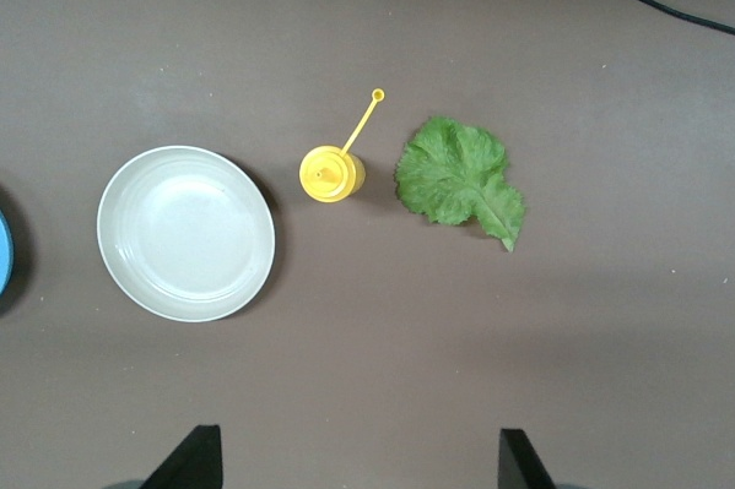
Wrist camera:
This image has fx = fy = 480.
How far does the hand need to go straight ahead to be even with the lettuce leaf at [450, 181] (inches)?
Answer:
14.8
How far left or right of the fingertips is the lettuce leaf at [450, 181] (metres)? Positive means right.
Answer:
0.075
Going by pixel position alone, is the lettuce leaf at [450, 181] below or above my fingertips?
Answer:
above
